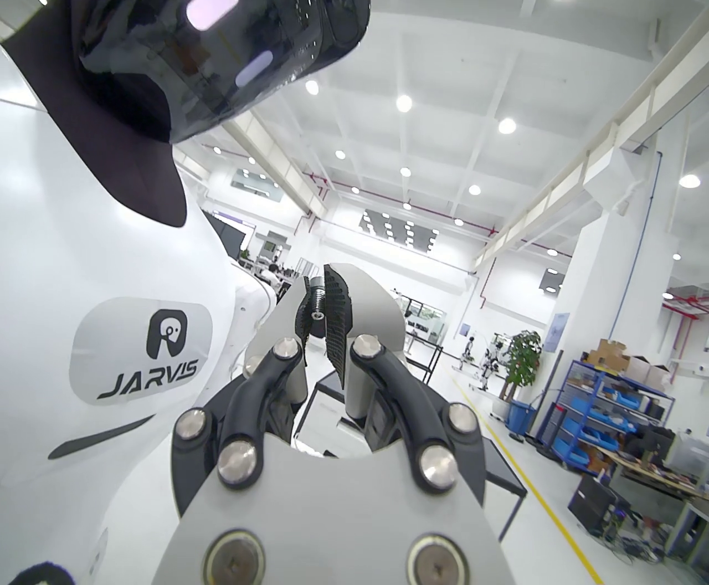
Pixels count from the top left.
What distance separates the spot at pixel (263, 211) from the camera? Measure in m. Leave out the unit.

7.080

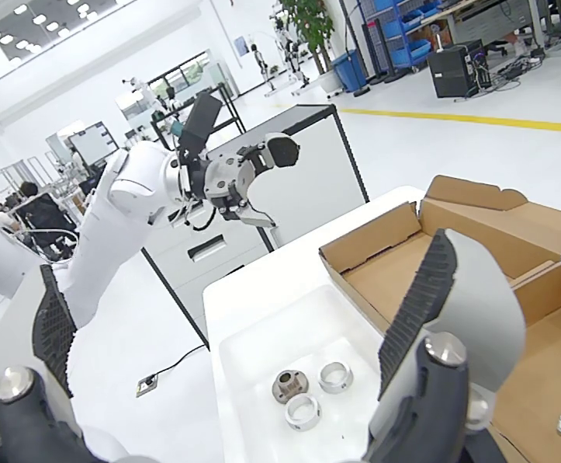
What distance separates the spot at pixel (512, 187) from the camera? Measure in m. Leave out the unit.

2.074

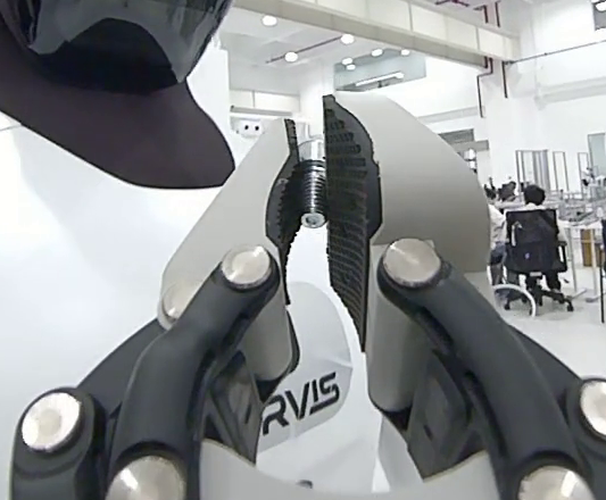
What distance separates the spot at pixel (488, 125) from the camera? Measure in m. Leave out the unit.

6.987

